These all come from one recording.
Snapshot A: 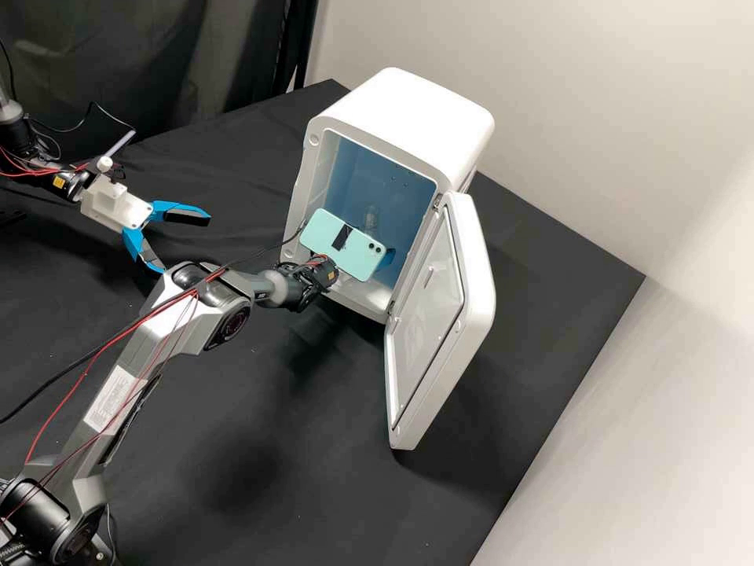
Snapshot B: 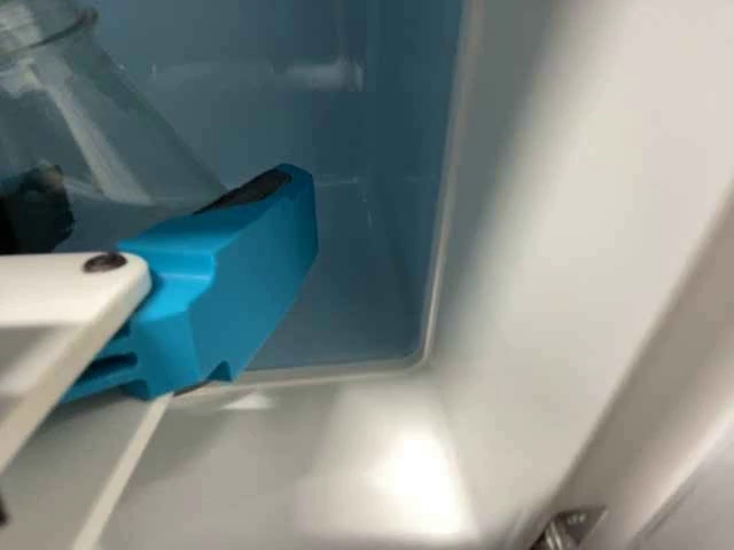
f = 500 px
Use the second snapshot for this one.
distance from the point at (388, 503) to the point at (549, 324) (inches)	3.4
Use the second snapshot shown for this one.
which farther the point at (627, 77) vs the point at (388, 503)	point at (388, 503)
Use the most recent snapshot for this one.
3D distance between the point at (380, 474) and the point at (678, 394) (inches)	4.0
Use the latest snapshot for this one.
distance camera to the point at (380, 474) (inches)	6.2
